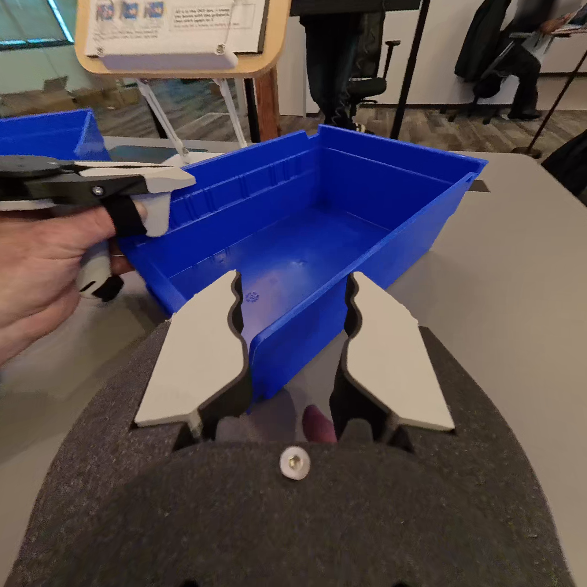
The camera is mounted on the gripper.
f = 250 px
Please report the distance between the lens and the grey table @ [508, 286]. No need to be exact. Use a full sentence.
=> The distance from the camera to the grey table @ [508, 286] comes out to 26 cm.
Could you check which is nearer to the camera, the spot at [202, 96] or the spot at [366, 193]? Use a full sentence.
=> Measured from the camera, the closer of the spot at [202, 96] and the spot at [366, 193] is the spot at [366, 193].
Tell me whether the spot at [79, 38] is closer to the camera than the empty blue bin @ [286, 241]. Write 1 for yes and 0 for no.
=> 0
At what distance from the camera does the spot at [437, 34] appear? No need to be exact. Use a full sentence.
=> As far as I can tell, the spot at [437, 34] is 303 cm from the camera.
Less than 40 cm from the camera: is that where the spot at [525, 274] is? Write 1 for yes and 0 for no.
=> 1
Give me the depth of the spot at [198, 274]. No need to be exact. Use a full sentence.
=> Measured from the camera, the spot at [198, 274] is 29 cm away.
